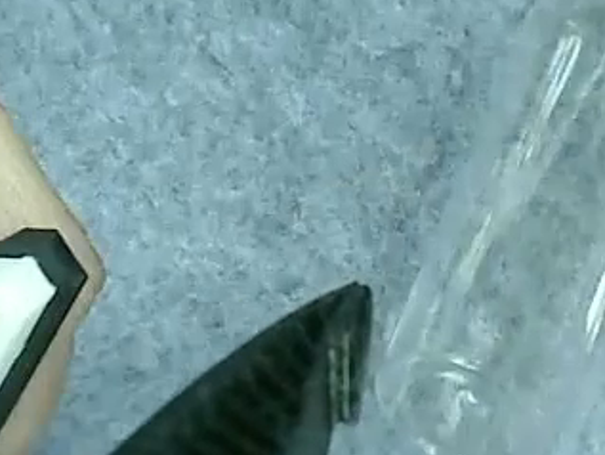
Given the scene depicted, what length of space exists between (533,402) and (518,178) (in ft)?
0.174

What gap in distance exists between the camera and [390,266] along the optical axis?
190 mm

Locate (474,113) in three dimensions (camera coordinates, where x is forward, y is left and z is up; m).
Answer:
(0.175, -0.035, 0.023)

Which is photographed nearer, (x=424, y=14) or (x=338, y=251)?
(x=424, y=14)

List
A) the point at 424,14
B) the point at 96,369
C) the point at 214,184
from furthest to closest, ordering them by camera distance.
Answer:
the point at 96,369 → the point at 214,184 → the point at 424,14

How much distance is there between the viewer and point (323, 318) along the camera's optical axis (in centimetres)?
11.7

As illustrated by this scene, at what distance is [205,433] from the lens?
99 mm

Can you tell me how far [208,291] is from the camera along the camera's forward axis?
0.654 ft

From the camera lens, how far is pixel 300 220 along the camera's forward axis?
19.0 centimetres

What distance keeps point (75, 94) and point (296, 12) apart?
0.050 meters

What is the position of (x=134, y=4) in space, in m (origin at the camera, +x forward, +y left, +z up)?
(0.180, 0.034, 0.045)

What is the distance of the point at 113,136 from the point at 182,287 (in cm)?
3.6

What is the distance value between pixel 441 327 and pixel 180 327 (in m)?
0.059

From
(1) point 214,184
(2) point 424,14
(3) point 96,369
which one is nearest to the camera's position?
(2) point 424,14

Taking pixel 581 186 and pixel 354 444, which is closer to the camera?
pixel 581 186

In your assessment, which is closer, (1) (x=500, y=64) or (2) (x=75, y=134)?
(1) (x=500, y=64)

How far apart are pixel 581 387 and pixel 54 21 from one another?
0.451ft

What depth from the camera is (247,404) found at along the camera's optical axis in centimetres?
10.3

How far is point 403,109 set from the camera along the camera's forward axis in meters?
0.177

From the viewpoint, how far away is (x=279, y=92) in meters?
0.181

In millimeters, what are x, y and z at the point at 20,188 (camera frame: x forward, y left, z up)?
(198, 60, 9)

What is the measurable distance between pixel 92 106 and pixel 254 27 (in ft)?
0.126

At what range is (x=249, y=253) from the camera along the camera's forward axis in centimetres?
19.4
